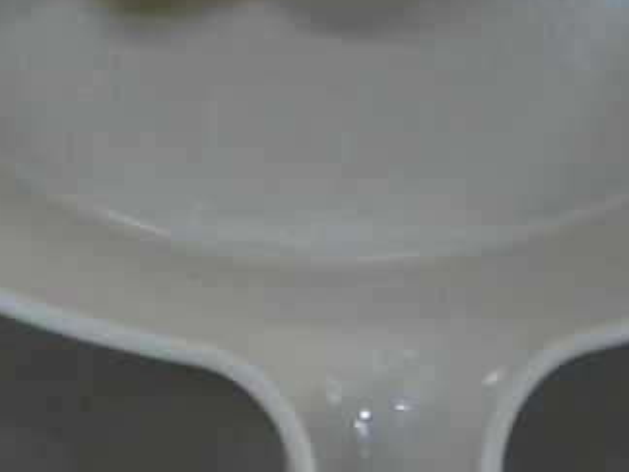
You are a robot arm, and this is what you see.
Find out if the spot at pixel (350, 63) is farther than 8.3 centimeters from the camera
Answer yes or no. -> Yes
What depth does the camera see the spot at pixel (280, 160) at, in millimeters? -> 190 millimeters
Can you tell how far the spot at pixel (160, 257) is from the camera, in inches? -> 6.8 inches
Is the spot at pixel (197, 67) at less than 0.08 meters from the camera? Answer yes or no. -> No
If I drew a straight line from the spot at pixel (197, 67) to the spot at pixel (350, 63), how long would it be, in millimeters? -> 32 millimeters
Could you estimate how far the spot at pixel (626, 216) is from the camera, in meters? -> 0.186 meters
